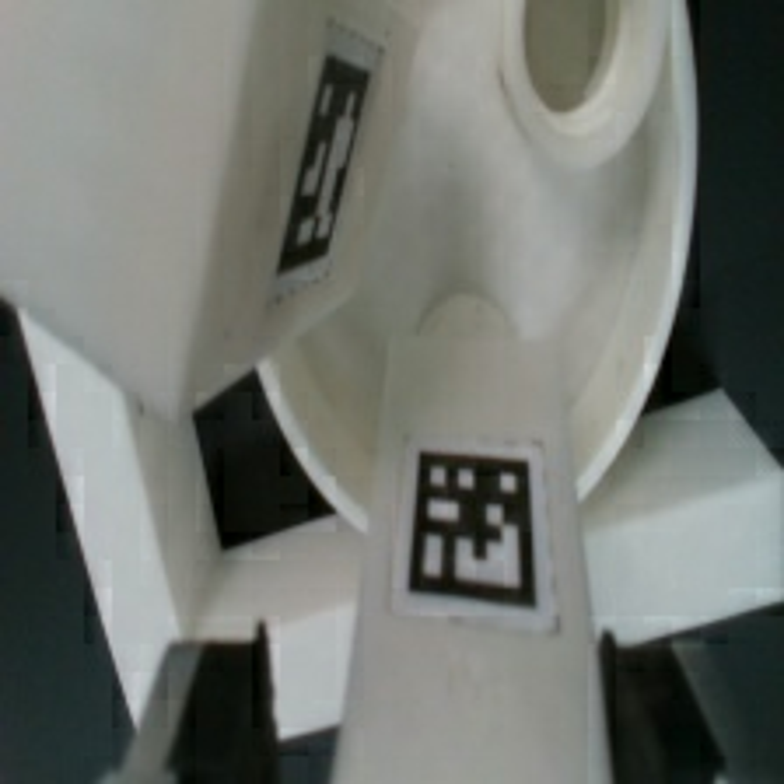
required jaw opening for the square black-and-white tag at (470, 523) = 25 mm
